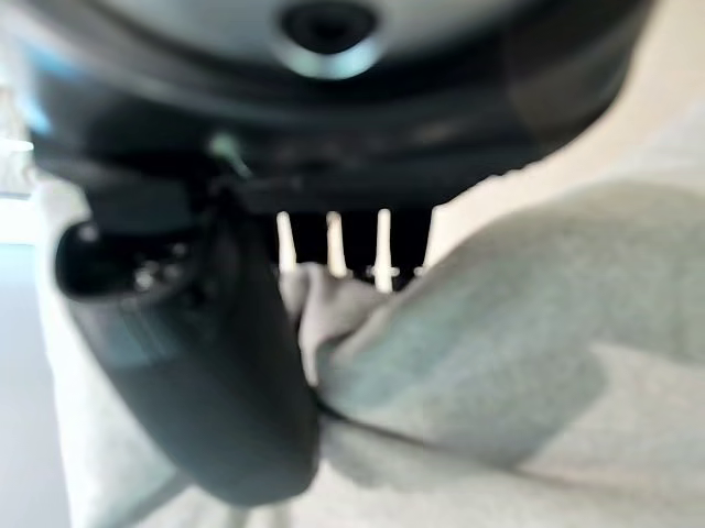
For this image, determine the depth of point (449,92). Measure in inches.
Approx. 1.9 in.
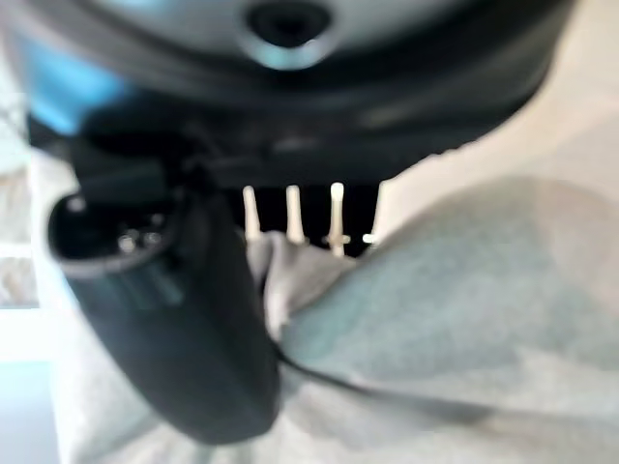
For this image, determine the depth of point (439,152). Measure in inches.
Approx. 2.8 in.
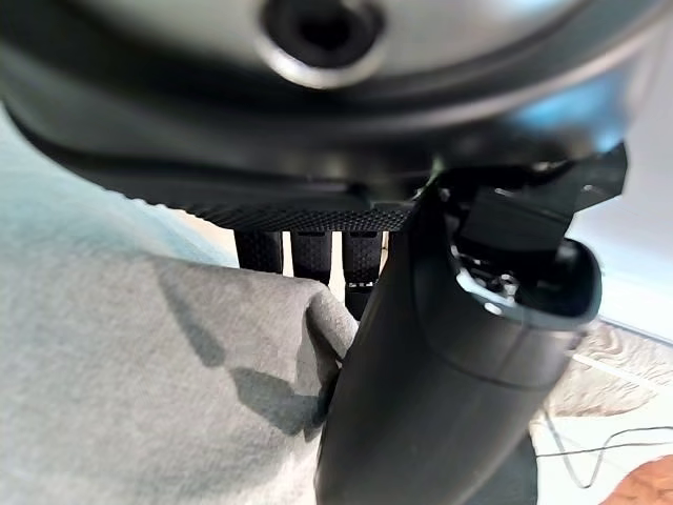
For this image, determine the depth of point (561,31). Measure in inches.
Approx. 1.6 in.
